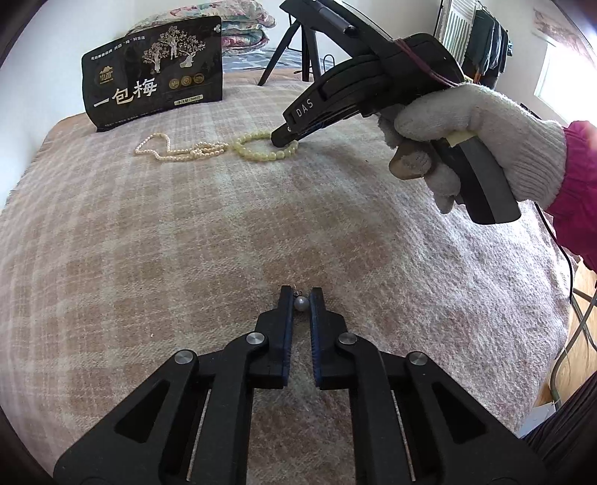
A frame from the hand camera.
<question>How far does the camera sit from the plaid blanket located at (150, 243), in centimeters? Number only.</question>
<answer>12.9</answer>
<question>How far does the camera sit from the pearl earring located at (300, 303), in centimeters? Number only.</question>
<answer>11.6</answer>
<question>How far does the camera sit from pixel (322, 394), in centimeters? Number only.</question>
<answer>9.0</answer>
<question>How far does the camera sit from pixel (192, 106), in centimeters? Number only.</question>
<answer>28.2</answer>
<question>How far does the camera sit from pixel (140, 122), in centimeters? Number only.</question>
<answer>24.8</answer>
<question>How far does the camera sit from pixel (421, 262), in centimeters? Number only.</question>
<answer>14.3</answer>
